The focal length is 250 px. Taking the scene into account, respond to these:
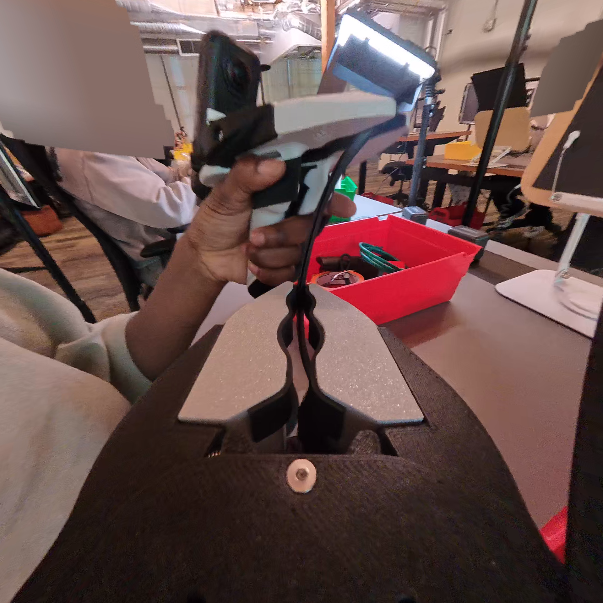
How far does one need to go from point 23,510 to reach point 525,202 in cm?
291.7

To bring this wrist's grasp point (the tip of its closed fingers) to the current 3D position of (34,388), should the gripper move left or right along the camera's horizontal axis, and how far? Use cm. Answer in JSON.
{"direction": "left", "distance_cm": 20.1}

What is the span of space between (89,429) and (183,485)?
22.8 cm

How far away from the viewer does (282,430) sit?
10.33 inches

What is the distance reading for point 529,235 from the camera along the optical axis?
2.055 m

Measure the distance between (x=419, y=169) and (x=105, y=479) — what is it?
105.8cm

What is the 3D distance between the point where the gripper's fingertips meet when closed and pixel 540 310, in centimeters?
46.8

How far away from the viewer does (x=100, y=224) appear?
2.791 feet

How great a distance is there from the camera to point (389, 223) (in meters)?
0.547

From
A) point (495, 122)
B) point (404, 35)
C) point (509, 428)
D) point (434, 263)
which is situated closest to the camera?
point (509, 428)

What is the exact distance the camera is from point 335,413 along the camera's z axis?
69 millimetres

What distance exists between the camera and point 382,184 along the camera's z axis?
4173 mm

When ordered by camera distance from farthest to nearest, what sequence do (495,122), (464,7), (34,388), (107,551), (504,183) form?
1. (464,7)
2. (504,183)
3. (495,122)
4. (34,388)
5. (107,551)

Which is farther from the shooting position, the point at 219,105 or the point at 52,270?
the point at 52,270

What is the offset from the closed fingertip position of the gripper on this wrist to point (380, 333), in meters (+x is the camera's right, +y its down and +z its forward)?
(0.029, 0.020, -0.052)

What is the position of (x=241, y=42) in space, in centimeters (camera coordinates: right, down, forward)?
(-117.1, -503.7, 492.7)

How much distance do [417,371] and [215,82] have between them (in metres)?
0.231

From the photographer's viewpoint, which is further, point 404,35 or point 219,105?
point 404,35

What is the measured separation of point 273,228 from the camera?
0.559ft

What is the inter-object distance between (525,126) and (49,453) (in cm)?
220.7

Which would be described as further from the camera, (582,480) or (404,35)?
(404,35)

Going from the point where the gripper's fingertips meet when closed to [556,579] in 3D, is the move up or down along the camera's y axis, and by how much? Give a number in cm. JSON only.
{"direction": "down", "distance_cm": 5.4}

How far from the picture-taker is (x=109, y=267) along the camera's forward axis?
2421 mm

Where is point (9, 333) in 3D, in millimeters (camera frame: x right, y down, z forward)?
(-262, 29, 227)

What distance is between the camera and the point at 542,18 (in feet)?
10.708

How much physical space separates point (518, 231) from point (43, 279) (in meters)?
4.368

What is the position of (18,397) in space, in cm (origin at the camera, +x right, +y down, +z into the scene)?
(-19.9, 6.7, 17.7)
